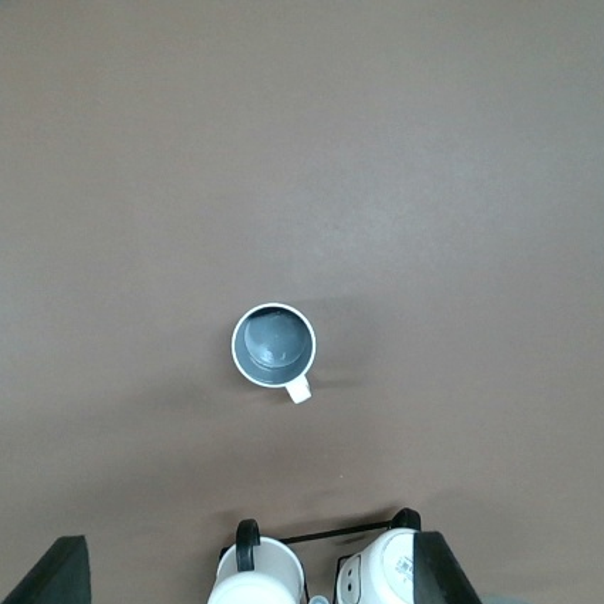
So how far away from us is the cup at pixel (x=273, y=344) in this picture (metres)? Round it.
Around 0.63 meters

Quick one: is the cup at pixel (x=273, y=344) under 0.2 meters wide?
Yes

